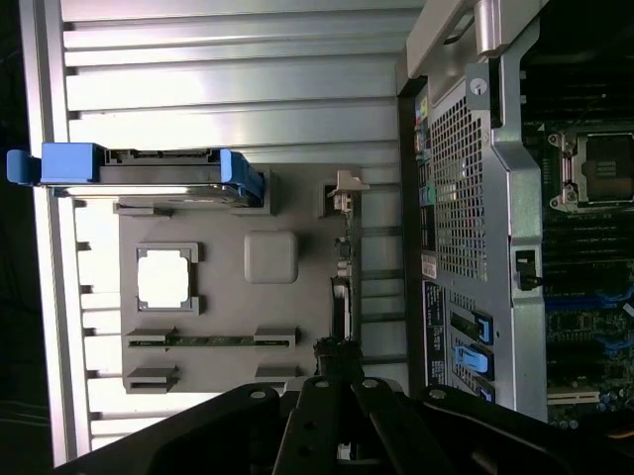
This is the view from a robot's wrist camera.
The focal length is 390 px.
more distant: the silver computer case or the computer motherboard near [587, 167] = computer motherboard
